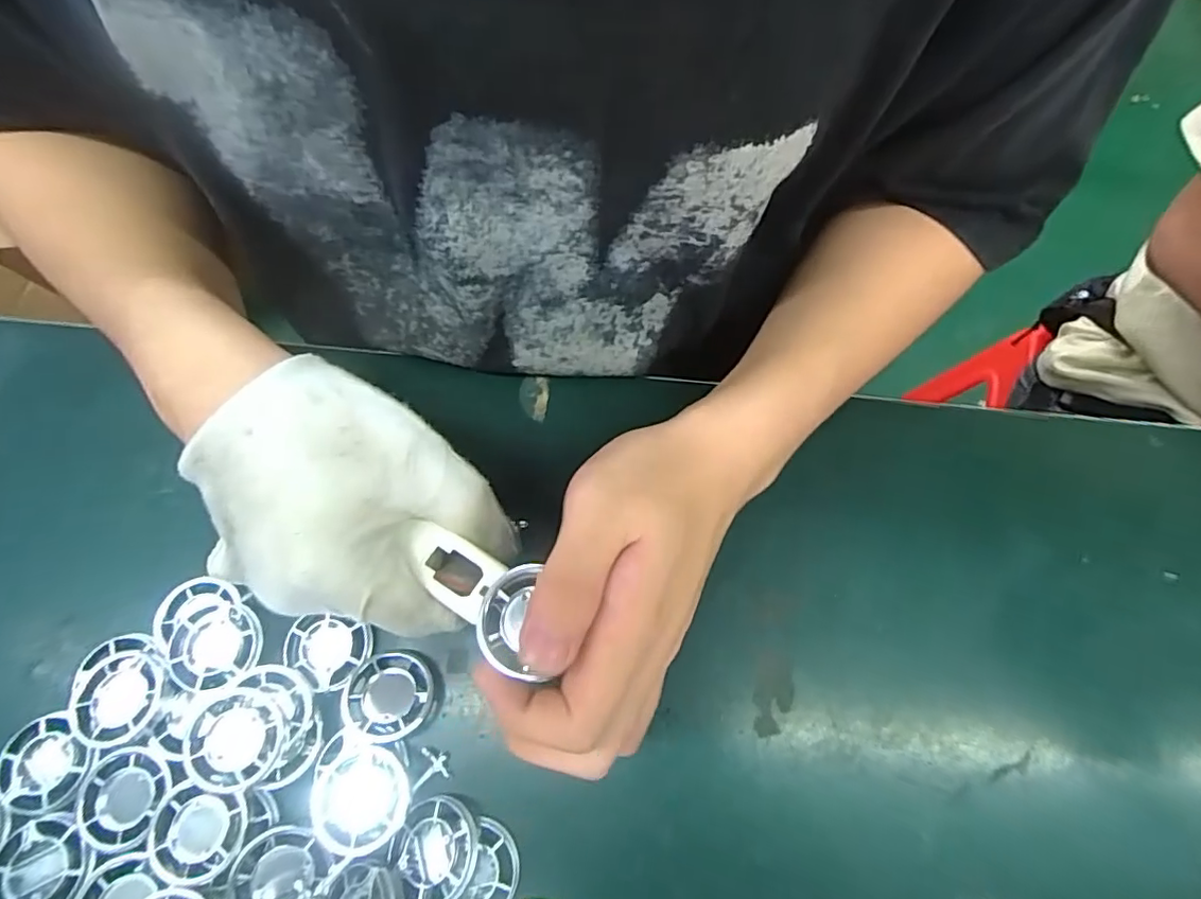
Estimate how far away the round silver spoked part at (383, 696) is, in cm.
26.9
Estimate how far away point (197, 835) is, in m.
0.238
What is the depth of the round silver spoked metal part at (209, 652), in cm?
26.4
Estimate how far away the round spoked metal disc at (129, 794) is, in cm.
24.9
